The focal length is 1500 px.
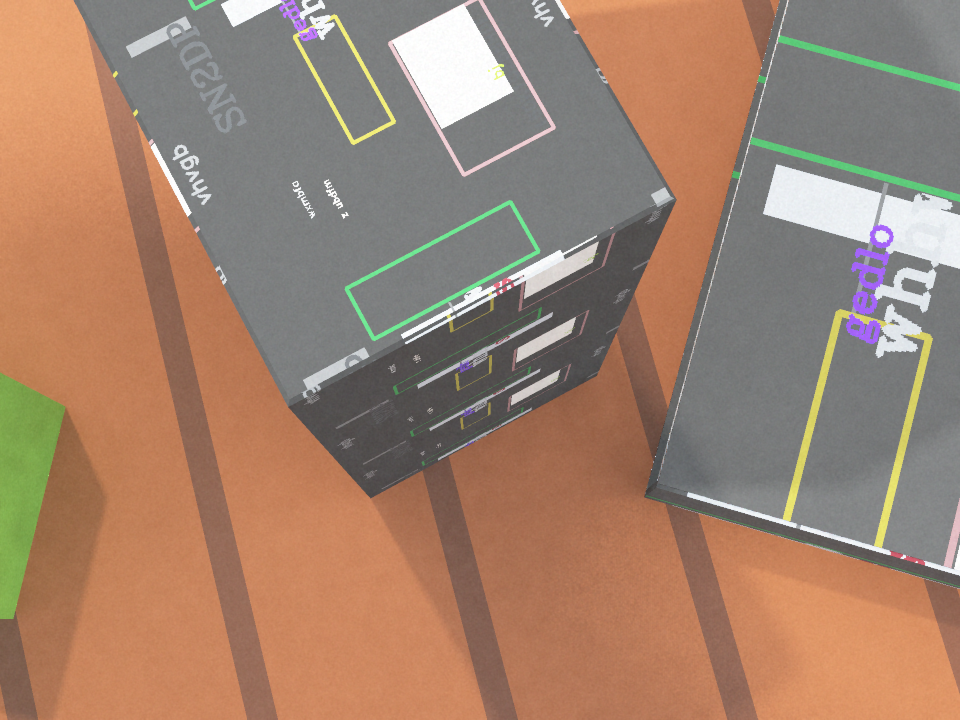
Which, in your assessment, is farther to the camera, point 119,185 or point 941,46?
point 119,185

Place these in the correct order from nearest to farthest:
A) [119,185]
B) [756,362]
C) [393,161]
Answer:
[393,161]
[756,362]
[119,185]

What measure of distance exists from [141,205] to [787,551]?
7.53 inches

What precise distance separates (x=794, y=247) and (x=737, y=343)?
0.092 feet

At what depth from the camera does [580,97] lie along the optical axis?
0.23 meters

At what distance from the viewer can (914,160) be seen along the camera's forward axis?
1.215ft

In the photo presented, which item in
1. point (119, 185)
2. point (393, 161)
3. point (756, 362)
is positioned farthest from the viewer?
point (119, 185)

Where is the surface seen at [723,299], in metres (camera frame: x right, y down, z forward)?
(0.059, -0.015, 0.364)

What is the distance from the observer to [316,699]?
37.7 cm

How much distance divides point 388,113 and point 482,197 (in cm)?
2.0

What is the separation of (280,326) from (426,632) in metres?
0.17

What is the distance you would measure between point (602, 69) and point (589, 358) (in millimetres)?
96

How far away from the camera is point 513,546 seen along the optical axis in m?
0.38

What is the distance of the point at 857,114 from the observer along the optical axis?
1.221ft

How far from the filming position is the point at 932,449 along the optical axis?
14.09 inches

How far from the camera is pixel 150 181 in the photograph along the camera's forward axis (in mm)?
400

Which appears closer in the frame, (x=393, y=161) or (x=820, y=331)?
(x=393, y=161)

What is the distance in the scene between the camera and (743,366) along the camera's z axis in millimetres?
361

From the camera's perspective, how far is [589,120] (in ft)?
0.75

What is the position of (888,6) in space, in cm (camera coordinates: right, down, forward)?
(10.2, -8.9, 37.7)

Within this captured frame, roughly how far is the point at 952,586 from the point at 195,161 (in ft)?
0.78

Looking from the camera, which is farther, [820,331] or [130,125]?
[130,125]

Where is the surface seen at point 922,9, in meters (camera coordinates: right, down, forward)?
(0.111, -0.088, 0.377)
